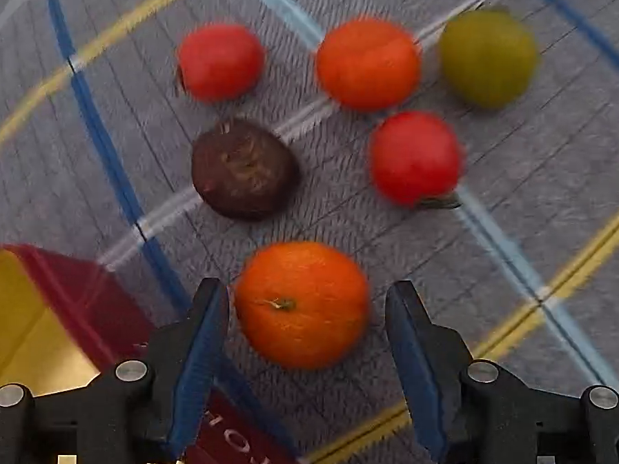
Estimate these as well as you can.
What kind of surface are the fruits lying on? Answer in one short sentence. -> They are lying on a grey cloth with blue, yellow and white stripes.
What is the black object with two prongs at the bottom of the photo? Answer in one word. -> Gripper
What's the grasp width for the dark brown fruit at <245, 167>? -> Probably around 0.039 meters.
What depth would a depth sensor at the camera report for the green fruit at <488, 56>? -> The camera is 0.127 meters from the green fruit at <488, 56>.
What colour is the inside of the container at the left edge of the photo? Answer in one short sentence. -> The inside of the container is yellow.
